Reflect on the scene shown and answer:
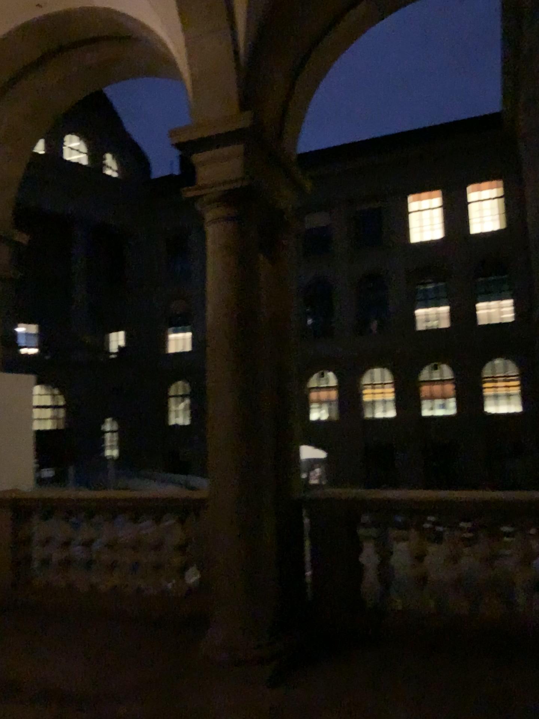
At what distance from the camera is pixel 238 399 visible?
3848 millimetres

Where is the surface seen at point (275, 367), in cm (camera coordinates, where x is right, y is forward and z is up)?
(5, 444, -12)

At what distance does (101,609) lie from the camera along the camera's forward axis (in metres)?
4.98

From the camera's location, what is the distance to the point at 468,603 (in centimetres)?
396

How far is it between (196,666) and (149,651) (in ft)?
1.65

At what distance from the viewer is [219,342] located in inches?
153

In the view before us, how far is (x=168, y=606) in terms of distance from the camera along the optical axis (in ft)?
16.3

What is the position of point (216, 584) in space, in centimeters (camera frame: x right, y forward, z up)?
(-35, 398, -154)

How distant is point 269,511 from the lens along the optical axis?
4180 mm

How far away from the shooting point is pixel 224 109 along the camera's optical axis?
4.06m

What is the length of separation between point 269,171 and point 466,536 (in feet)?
9.50

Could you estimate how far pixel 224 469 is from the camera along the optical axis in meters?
3.82

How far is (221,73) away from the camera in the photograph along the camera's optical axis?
4.02 metres

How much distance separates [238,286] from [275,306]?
1.90 ft

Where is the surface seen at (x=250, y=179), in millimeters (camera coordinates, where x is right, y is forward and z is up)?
(-126, 4090, 1170)
